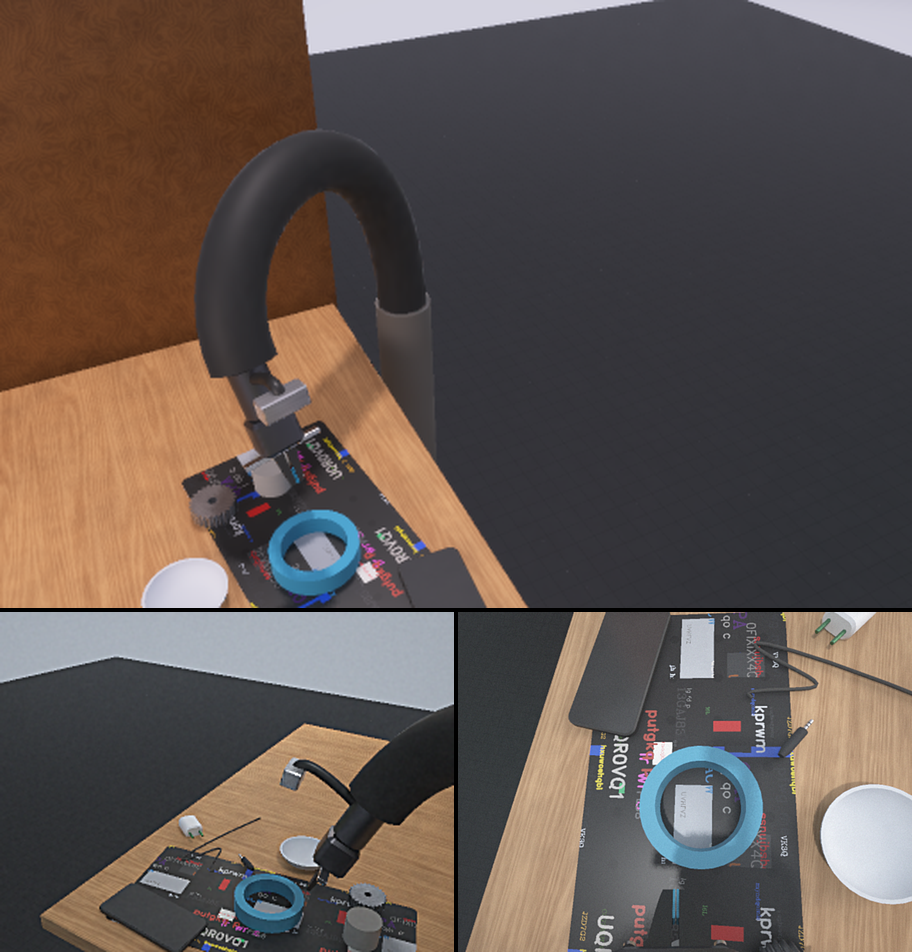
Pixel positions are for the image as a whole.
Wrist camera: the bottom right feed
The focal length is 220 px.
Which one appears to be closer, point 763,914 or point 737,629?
point 763,914

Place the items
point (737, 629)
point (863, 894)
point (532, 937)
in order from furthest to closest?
point (737, 629) → point (532, 937) → point (863, 894)

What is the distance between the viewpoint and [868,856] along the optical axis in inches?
7.48

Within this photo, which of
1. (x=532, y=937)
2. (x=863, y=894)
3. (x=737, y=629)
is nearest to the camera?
(x=863, y=894)

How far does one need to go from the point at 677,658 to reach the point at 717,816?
173mm

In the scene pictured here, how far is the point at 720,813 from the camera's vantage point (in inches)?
8.16

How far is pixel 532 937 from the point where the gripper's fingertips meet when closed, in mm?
164

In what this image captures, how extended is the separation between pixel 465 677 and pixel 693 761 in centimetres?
184.6

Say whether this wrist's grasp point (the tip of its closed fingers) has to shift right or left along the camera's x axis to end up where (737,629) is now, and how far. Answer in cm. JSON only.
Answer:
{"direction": "right", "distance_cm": 6.2}

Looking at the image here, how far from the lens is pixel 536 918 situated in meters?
0.20

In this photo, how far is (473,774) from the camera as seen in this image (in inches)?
47.86

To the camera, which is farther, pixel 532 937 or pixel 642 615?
pixel 642 615

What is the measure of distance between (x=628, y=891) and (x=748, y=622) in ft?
0.98

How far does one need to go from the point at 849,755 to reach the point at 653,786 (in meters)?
0.18

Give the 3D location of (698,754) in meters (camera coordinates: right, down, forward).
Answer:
(0.011, -0.024, 0.194)

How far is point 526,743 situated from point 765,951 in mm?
1447

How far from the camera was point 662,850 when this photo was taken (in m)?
0.18

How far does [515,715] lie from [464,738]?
312 mm

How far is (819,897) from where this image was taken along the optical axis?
0.19 m

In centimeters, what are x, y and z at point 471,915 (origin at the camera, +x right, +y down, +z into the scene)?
(-103.2, 64.7, 108.1)

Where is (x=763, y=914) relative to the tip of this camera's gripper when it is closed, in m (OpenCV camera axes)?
(0.072, 0.046, 0.054)

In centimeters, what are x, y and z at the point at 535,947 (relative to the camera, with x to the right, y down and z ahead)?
(-13.3, 14.8, 20.0)

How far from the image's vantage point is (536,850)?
215 millimetres

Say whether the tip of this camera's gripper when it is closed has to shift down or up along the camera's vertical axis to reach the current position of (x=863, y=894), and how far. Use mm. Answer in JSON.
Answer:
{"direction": "down", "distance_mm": 19}

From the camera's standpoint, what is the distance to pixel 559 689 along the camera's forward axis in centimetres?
24.6

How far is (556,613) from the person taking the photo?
137.3cm
